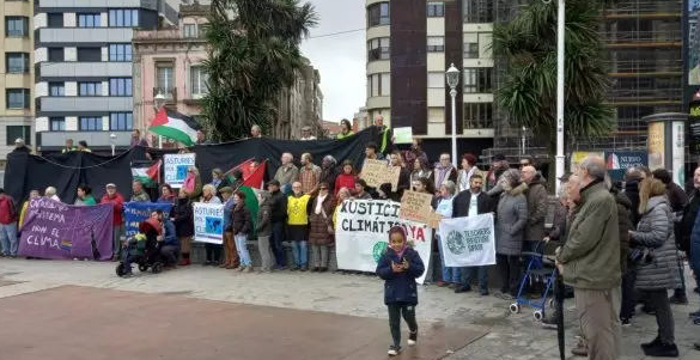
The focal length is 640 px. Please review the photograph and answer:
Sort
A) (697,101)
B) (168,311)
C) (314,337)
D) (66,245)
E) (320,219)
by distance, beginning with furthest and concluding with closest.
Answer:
(697,101) > (66,245) > (320,219) > (168,311) > (314,337)

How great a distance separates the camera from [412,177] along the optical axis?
41.0 feet

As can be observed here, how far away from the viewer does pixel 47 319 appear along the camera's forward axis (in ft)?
29.4

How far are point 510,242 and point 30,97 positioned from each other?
6477 centimetres

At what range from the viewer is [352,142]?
1428cm

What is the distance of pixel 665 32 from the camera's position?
49.5m

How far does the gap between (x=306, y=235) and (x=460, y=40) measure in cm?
4128

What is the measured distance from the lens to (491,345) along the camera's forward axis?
24.2 ft

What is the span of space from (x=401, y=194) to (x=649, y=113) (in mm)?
43838

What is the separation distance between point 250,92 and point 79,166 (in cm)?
623

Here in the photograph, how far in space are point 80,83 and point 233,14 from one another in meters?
44.0

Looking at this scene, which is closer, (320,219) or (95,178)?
(320,219)

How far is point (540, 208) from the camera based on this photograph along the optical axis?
31.7 ft

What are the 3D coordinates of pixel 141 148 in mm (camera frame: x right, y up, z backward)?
(-5282, 789, -16366)

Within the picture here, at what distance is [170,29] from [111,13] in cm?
1060

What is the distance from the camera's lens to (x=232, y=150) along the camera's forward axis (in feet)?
50.4

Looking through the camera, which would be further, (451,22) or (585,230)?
(451,22)

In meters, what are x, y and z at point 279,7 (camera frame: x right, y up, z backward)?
(-2.39, 5.83, -21.84)

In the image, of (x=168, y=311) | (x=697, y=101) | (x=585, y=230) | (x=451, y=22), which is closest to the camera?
(x=585, y=230)

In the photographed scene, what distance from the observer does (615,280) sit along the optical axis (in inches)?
213

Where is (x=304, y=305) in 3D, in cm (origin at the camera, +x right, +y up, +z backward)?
(-68, -189, -966)

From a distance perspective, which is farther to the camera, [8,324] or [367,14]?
[367,14]

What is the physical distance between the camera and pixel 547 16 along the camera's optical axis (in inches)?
666
